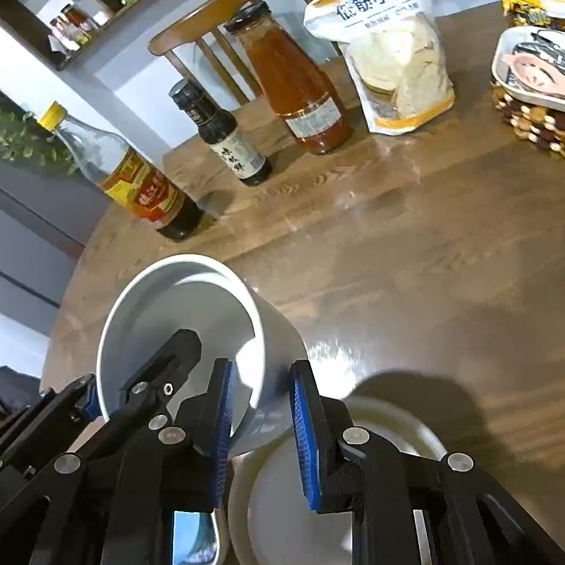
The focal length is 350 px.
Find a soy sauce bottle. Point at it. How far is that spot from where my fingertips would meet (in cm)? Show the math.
Where the fingertips would meet: pixel (262, 376), depth ≈ 12.9 cm
Soy sauce bottle: pixel (216, 124), depth ≈ 35.5 cm
Ahead = object depth − fingertip depth = 35.5 − 12.9 = 22.6 cm
Right of the fingertips ≈ -4.8 cm
Down from the fingertips ≈ -20.8 cm
Distance = √(ahead² + right² + down²) = √(22.6² + (-4.8)² + (-20.8)²) = 31.1 cm
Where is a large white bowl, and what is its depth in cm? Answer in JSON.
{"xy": [194, 292], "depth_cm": 15.5}
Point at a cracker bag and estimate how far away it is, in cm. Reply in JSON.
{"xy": [376, 7], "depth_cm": 23.4}
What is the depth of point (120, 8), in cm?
86.1
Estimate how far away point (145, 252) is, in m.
0.50
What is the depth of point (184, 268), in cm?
14.1
